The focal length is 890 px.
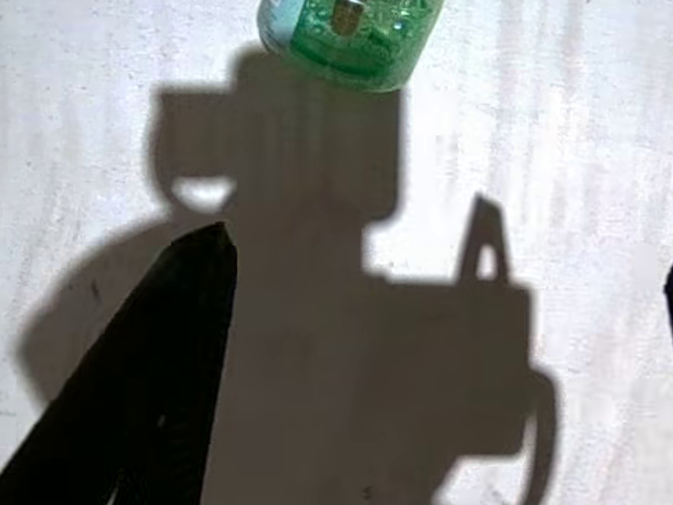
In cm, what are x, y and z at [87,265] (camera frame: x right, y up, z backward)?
(-7.9, -0.5, -28.5)

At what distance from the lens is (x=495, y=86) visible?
284mm

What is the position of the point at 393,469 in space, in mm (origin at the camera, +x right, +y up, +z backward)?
(19, -73, -295)

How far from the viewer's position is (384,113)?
0.934ft

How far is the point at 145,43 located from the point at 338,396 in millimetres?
127

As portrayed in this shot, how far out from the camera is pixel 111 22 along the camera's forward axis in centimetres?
27.8

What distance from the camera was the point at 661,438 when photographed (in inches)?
11.61

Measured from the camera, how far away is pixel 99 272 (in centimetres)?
28.6

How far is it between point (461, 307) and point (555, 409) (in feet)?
0.156

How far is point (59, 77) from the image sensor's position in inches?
10.98

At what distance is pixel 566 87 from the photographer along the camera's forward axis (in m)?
0.285

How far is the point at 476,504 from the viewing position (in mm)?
297

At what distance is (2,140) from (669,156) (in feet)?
0.693

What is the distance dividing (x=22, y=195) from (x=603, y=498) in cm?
21.5

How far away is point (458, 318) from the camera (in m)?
0.292

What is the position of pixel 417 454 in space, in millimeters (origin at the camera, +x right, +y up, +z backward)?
(27, -68, -295)

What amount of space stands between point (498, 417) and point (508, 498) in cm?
2.9

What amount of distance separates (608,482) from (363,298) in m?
0.105
